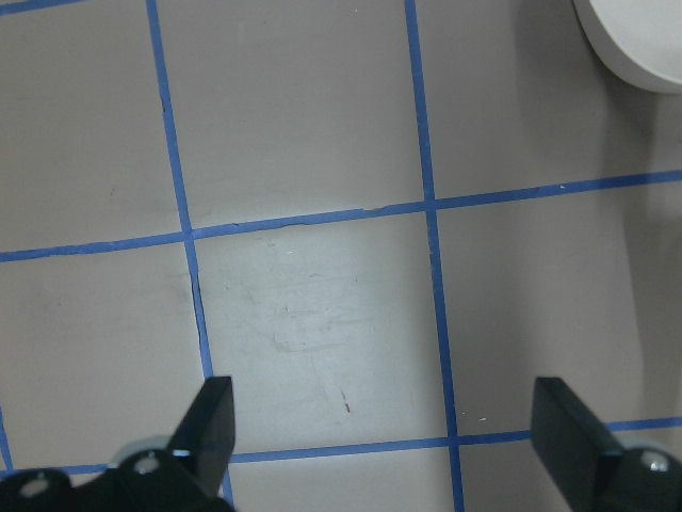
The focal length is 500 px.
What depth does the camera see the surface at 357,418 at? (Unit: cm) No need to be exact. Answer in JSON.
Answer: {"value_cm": 50}
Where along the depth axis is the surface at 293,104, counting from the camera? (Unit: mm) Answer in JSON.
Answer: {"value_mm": 471}
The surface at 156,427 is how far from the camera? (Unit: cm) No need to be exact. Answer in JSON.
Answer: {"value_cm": 52}
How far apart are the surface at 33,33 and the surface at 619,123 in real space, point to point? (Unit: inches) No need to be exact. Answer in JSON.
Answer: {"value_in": 22}
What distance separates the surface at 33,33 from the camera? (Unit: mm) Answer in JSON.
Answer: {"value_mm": 478}
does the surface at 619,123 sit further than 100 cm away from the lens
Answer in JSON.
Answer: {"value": false}
